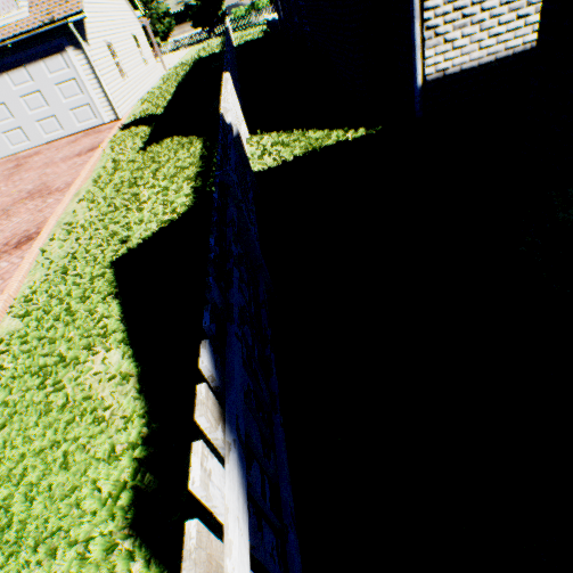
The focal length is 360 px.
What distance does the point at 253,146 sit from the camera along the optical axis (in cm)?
728

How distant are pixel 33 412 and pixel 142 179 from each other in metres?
5.38

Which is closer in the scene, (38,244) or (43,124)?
(38,244)

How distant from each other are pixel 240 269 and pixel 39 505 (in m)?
2.82

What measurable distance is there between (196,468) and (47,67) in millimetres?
16778

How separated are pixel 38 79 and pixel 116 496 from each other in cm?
1589

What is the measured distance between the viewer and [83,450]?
3573mm

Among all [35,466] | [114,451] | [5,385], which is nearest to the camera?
[114,451]

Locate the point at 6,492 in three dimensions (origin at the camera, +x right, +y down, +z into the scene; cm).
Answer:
(-262, 191, 341)

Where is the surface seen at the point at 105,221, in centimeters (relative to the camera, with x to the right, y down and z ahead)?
(-346, -125, 672)

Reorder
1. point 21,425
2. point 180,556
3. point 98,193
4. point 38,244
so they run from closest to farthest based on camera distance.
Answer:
point 180,556 < point 21,425 < point 38,244 < point 98,193

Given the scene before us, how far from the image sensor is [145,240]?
592cm

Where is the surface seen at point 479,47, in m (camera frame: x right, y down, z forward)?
(2.77, -3.49, 5.22)

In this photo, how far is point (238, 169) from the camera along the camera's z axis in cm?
445

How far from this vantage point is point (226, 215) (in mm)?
2616

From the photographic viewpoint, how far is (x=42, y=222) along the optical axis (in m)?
7.60

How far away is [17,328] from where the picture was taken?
515cm

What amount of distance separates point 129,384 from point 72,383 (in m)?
0.85

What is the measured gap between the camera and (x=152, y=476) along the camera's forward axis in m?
2.84

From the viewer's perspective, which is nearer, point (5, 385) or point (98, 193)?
point (5, 385)

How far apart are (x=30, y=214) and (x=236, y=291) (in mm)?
8555

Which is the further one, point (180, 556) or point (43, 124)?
point (43, 124)

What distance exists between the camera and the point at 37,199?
8.83 m
